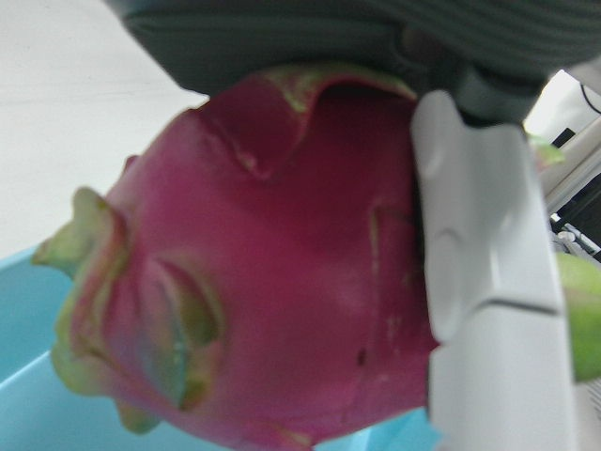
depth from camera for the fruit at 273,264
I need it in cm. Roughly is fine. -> 8 cm
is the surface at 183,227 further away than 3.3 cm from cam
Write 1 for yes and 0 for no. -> 1
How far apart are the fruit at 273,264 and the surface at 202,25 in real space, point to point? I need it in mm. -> 46 mm
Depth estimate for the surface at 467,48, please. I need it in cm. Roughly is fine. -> 7 cm
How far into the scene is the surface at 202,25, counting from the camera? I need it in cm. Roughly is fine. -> 8 cm
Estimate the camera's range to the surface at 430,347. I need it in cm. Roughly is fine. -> 8 cm
